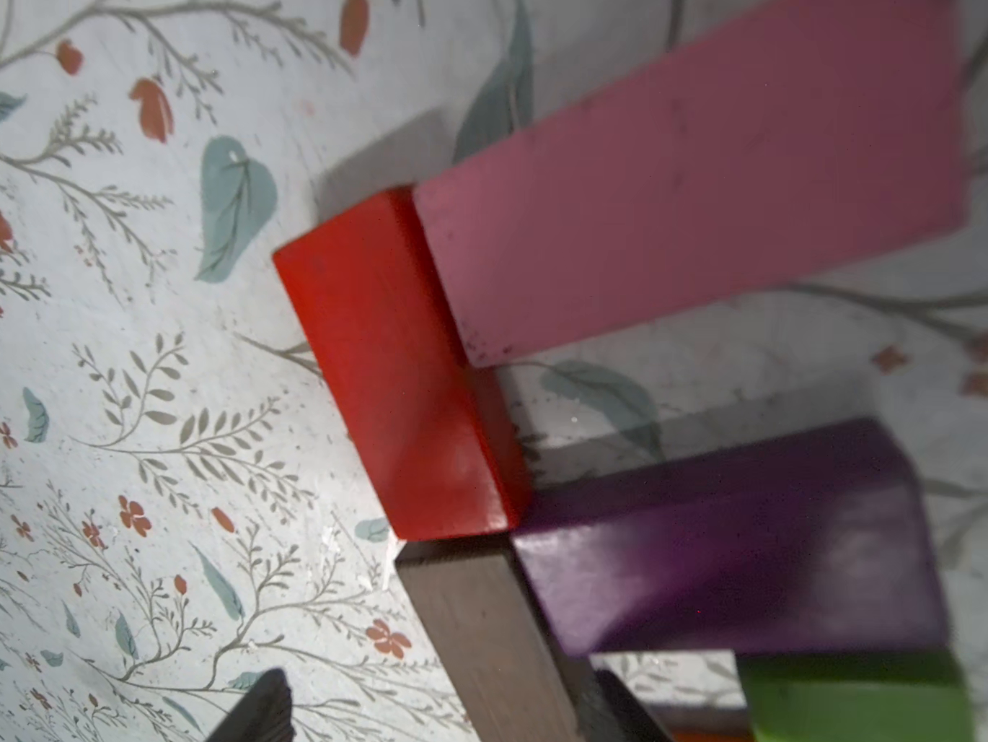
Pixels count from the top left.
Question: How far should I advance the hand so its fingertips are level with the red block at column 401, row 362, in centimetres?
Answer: 2.0 centimetres

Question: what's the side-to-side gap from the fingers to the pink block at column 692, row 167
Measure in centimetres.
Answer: Right 2.9 centimetres

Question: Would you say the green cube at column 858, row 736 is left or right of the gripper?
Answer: Right

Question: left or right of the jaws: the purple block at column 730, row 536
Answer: Right

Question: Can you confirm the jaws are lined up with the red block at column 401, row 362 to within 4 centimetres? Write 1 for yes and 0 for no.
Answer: 0

